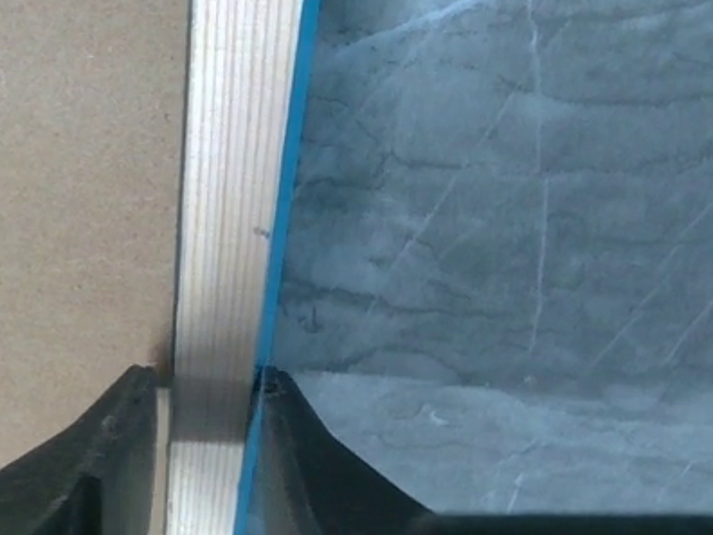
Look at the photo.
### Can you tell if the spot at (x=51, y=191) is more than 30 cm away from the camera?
no

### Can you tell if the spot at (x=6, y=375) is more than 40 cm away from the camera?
no

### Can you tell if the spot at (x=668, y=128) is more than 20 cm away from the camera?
no

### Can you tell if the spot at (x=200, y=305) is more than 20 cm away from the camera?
no

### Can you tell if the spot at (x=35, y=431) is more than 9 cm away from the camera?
yes

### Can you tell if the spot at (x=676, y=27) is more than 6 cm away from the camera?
yes

